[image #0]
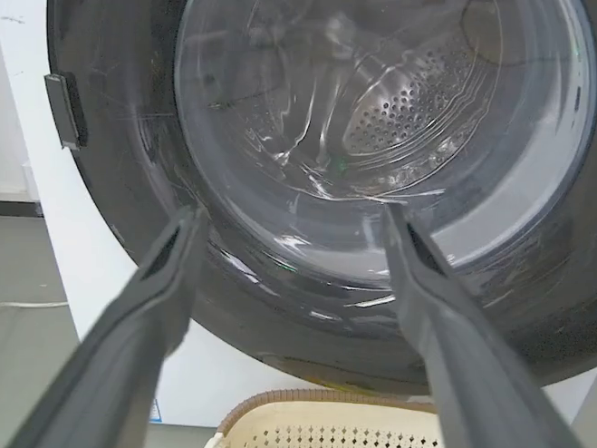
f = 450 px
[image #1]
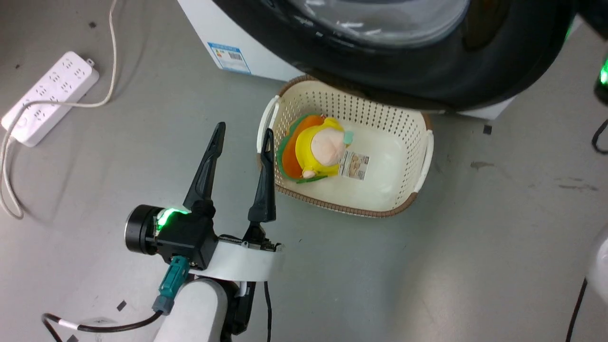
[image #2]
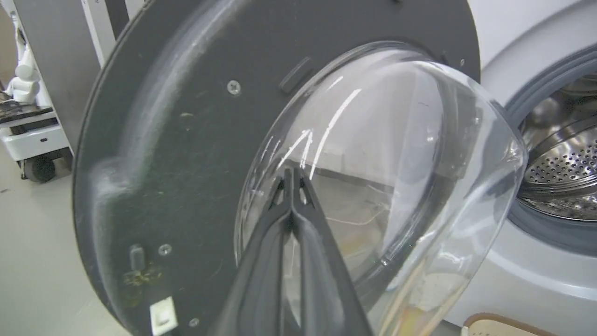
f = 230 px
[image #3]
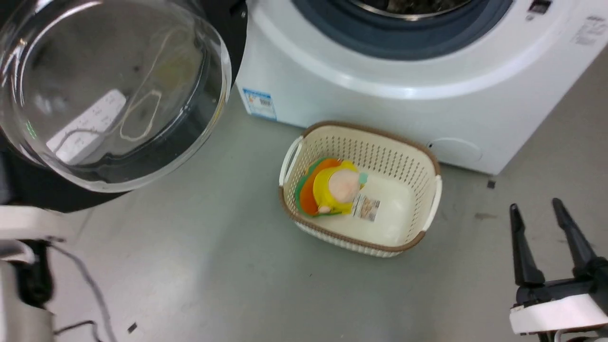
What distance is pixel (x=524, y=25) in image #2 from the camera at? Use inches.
11.2
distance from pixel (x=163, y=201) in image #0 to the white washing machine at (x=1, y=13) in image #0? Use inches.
7.9
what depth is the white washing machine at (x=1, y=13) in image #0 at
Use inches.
13.5
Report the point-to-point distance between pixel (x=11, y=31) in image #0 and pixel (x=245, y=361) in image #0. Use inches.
15.9
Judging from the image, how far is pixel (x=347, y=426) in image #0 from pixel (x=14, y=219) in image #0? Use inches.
40.8
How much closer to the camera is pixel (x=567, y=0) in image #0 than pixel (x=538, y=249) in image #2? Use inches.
3.0
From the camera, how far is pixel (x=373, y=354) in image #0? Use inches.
17.1
